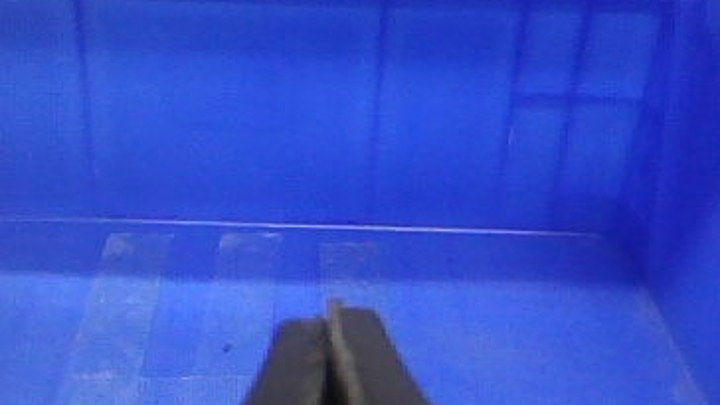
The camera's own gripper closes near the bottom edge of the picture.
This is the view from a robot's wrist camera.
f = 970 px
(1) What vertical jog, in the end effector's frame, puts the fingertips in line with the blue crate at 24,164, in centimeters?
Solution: It's 10.2 cm down in the gripper's frame.
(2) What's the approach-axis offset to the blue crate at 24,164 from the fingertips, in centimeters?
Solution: I'd say 31.1 cm.
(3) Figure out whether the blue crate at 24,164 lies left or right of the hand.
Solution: The blue crate at 24,164? left.
